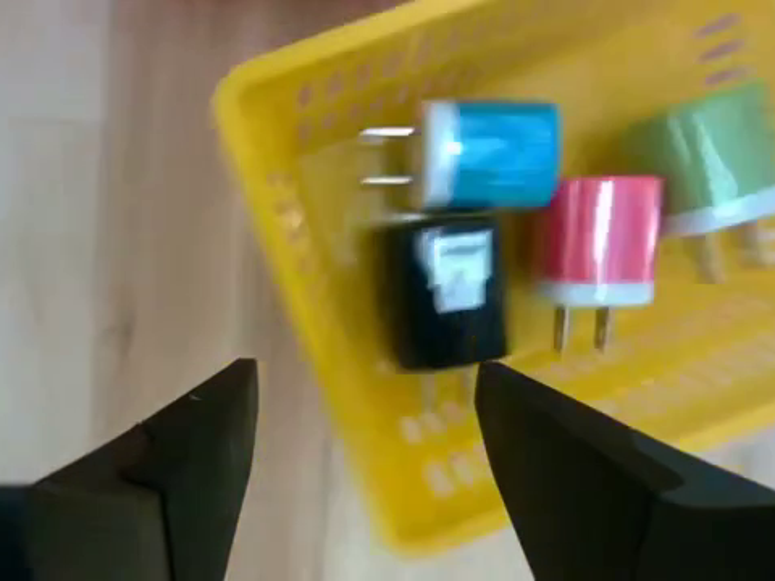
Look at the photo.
<question>Along the approach direction, how far is the yellow basket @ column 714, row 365 past the fingertips? Say it as you would aloud.</question>
<answer>three centimetres</answer>
<question>Which way is the yellow basket from the gripper, left or right?</question>
<answer>right</answer>
